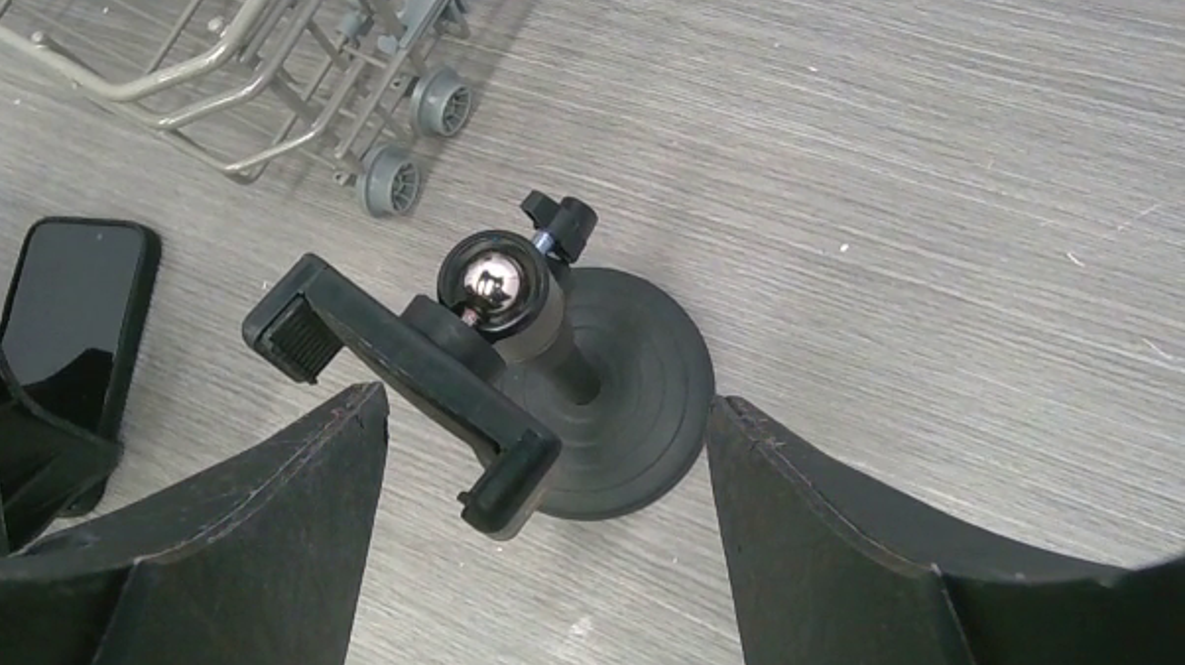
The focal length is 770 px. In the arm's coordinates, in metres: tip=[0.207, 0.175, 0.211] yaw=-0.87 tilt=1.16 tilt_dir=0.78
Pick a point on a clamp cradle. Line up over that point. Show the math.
Clamp cradle: at (583, 439)
Spot straight below the gripper: (553, 420)
Gap right in the picture ≈ -0.020 m, ignoring height (the point only appears right of the landing spot because of the viewpoint)
Gap up in the picture ≈ 0.018 m, ignoring height (the point only appears below the landing spot because of the viewpoint)
Picture right, in the arm's axes = (cos(yaw), sin(yaw)) = (cos(-0.87), sin(-0.87)) = (0.645, -0.764)
Picture up, in the arm's axes = (-sin(yaw), cos(yaw)) = (0.764, 0.645)
Move = gap right × picture right + gap up × picture up = -0.020 × (0.645, -0.764) + 0.018 × (0.764, 0.645) = (0.001, 0.027) m
Goal = tip + move = (0.207, 0.175) + (0.001, 0.027) = (0.208, 0.202) m
Distance to move = √(0.001² + 0.027²) = 0.027 m
Lined up to begin with (within 0.02 m)? 0.027 ≥ 0.02, so no
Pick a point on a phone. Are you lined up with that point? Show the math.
Phone: at (79, 292)
Spot straight below the gripper: (553, 420)
Gap right in the picture ≈ -0.279 m
Gap up in the picture ≈ 0.097 m
Picture right, in the arm's axes = (cos(yaw), sin(yaw)) = (cos(-0.87), sin(-0.87)) = (0.645, -0.764)
Picture up, in the arm's axes = (-sin(yaw), cos(yaw)) = (0.764, 0.645)
Move = gap right × picture right + gap up × picture up = -0.279 × (0.645, -0.764) + 0.097 × (0.764, 0.645) = (-0.106, 0.276) m
Goal = tip + move = (0.207, 0.175) + (-0.106, 0.276) = (0.101, 0.451) m
Distance to move = √((-0.106)² + 0.276²) = 0.296 m
Lined up (within 0.02 m)? 0.296 ≥ 0.02, so no
